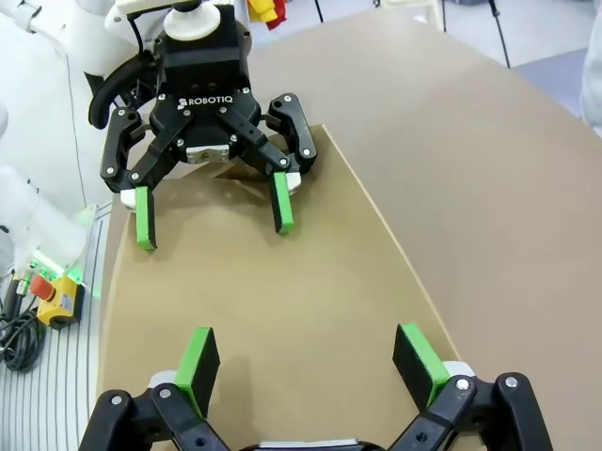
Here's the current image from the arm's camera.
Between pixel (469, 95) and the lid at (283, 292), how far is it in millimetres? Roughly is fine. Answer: 345mm
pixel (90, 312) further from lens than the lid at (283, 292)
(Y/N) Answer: Y
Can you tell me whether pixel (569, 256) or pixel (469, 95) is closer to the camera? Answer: Pixel (569, 256)
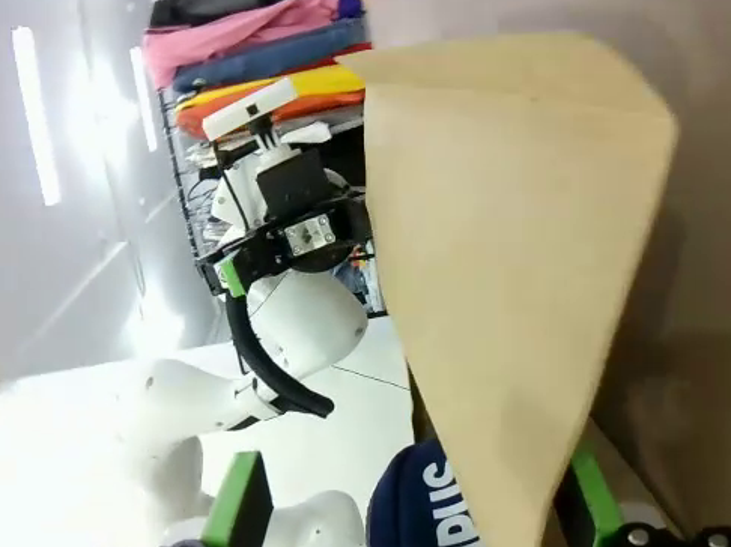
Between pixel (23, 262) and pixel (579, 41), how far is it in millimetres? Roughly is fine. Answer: 3037mm
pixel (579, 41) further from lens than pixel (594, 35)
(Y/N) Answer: N
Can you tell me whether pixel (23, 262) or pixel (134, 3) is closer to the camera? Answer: Pixel (23, 262)
